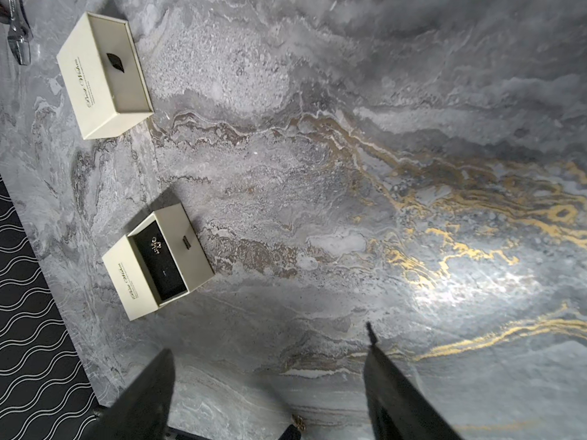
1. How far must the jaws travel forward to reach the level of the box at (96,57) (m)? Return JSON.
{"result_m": 0.196}
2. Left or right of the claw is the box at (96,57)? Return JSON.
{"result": "left"}
